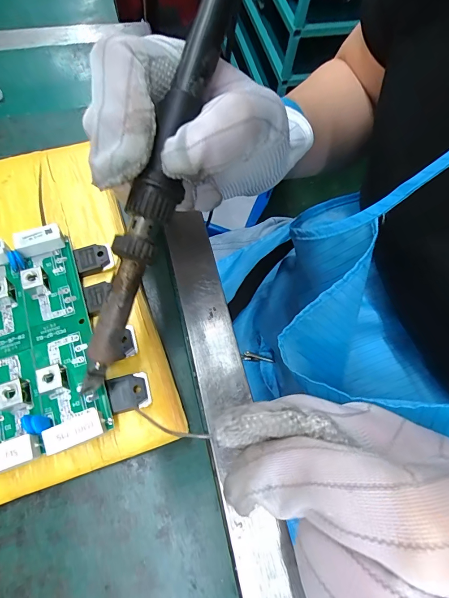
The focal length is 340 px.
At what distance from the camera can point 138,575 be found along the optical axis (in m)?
0.136

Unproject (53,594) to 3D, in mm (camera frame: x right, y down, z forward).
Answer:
(-69, 119, 131)

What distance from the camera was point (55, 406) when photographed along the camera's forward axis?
141 millimetres

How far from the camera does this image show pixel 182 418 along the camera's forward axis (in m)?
0.155

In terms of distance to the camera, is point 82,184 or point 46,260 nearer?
point 46,260

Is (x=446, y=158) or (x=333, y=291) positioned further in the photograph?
(x=333, y=291)

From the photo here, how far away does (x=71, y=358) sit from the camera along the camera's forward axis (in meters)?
0.150

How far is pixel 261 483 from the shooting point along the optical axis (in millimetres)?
90

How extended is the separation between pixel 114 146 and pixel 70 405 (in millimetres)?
106

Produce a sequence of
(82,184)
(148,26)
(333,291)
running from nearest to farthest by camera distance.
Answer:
1. (333,291)
2. (82,184)
3. (148,26)

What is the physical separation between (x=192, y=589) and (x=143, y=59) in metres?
0.208

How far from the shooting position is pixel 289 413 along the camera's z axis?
0.099 m

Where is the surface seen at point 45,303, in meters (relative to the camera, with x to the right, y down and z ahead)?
(-0.087, 0.003, 0.161)

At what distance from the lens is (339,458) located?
0.282ft

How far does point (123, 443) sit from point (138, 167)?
0.377 ft

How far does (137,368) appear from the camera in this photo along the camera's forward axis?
0.519 ft

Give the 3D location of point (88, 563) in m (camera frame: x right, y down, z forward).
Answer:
(-0.057, 0.110, 0.136)

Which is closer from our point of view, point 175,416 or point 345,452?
point 345,452

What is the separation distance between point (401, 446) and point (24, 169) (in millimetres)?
239

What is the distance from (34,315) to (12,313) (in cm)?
1.1

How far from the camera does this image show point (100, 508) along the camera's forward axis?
14.5cm

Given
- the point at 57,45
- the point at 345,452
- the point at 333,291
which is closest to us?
the point at 345,452

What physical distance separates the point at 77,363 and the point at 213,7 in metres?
0.156
